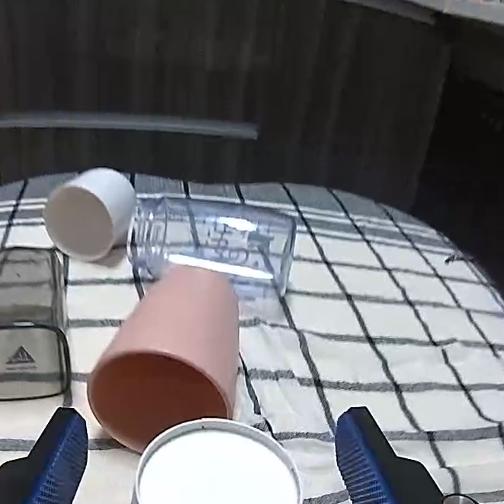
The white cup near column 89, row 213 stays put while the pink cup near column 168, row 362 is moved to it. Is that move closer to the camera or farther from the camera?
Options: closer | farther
farther
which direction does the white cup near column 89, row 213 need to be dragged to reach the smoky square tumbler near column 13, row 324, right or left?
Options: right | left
left
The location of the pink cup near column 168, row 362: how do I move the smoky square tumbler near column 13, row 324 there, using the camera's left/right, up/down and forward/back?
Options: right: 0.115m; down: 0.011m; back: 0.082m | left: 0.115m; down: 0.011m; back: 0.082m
right: 0.115m; down: 0.011m; back: 0.082m
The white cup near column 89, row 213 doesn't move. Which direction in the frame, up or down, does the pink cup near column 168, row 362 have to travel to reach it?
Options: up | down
up
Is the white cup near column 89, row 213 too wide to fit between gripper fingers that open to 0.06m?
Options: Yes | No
Yes
